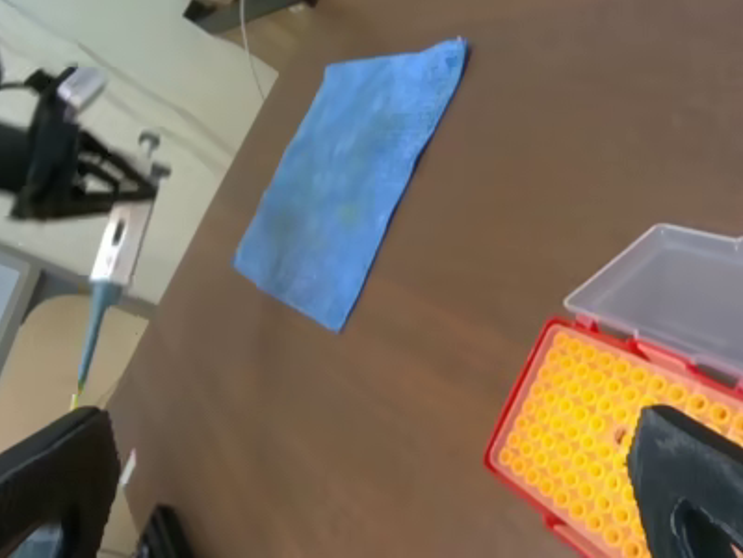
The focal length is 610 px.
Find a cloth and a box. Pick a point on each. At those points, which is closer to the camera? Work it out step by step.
Cloth: pixel (348, 175), depth ~ 65.5 cm
Box: pixel (580, 411), depth ~ 27.7 cm
Depths: 27.7 < 65.5
Closer to the camera: box
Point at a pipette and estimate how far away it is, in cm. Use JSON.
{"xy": [110, 252], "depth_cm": 51.4}
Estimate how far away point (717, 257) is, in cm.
31.1
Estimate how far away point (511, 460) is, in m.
0.292
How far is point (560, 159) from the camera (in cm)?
43.6
